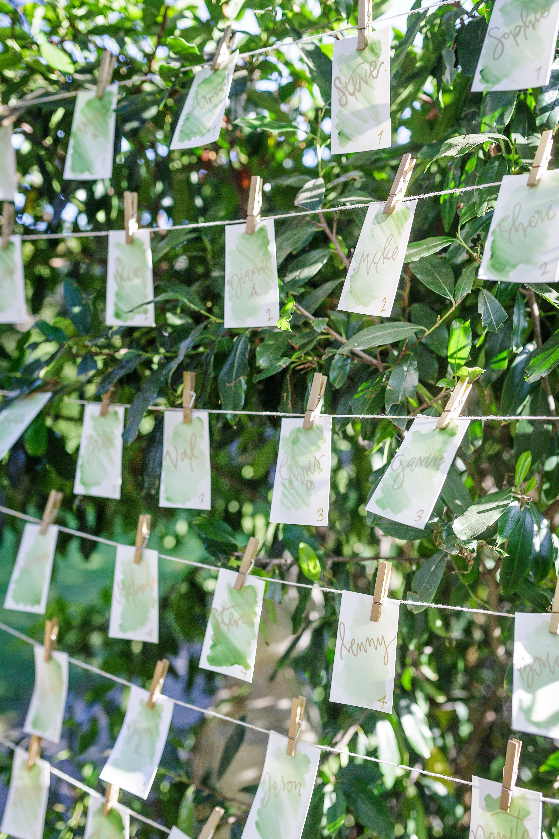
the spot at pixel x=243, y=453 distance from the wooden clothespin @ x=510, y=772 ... 18 in
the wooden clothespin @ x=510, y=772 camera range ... 21 in
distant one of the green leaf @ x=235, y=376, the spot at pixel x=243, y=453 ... the spot at pixel x=243, y=453
